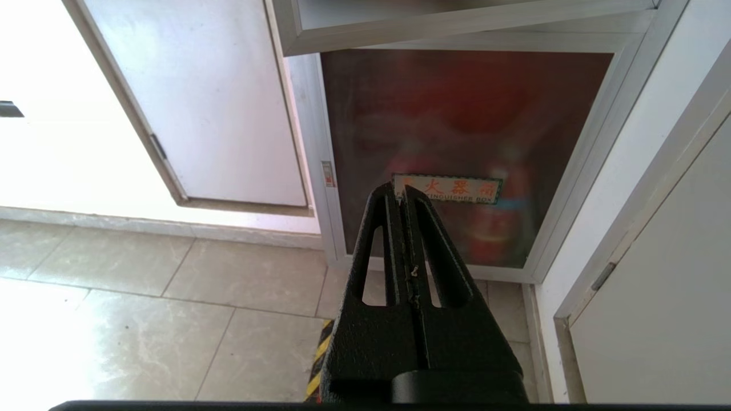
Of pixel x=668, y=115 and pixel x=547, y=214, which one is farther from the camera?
Pixel x=547, y=214.
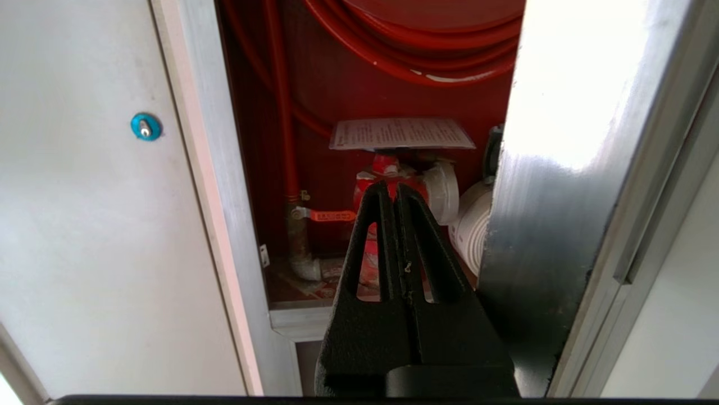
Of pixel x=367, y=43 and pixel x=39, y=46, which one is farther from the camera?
Pixel x=39, y=46.
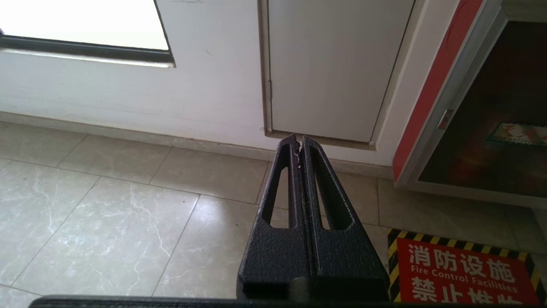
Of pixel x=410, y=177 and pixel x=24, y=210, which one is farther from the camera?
Pixel x=24, y=210.
